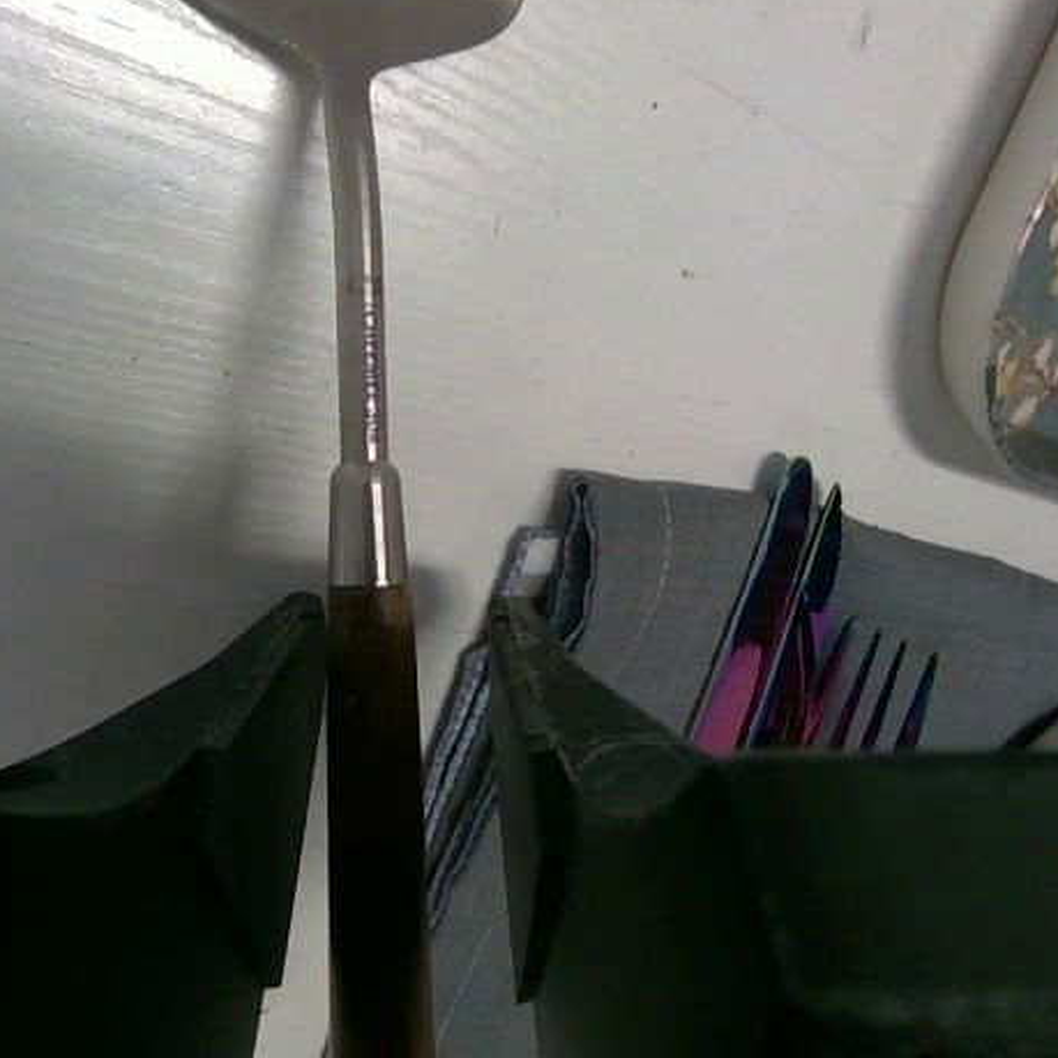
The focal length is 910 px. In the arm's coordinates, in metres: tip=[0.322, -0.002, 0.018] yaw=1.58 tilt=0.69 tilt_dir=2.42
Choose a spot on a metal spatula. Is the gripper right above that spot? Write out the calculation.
Metal spatula: pixel (358, 14)
Going straight down, the gripper lands at: (387, 599)
Offset right in the image ≈ -0.004 m
Offset up in the image ≈ 0.088 m
Image right, in the arm's axes = (cos(yaw), sin(yaw)) = (cos(1.58), sin(1.58)) = (-0.009, 1.000)
Image up, in the arm's axes = (-sin(yaw), cos(yaw)) = (-1.000, -0.009)
Move = offset right × image right + offset up × image up = -0.004 × (-0.009, 1.000) + 0.088 × (-1.000, -0.009) = (-0.088, -0.005) m
Target = tip + move = (0.322, -0.002) + (-0.088, -0.005) = (0.234, -0.007) m
Distance to move = √((-0.088)² + (-0.005)²) = 0.088 m
Lined up (within 0.02 m)? 0.088 ≥ 0.02, so no
